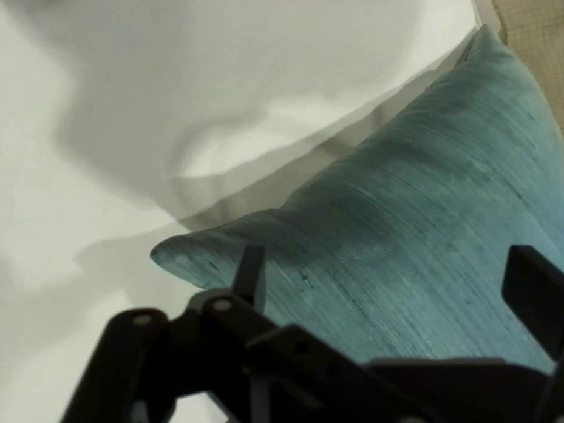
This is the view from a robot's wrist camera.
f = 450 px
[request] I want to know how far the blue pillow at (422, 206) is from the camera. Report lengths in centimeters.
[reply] Approx. 26.2 centimeters.
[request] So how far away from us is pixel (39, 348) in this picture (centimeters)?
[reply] Approx. 30.1 centimeters.
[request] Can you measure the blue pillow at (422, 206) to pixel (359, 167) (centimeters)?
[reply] Approx. 4.9 centimeters.
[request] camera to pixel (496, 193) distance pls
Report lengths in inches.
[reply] Approx. 11.0 inches.
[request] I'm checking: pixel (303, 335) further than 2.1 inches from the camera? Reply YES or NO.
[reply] YES.
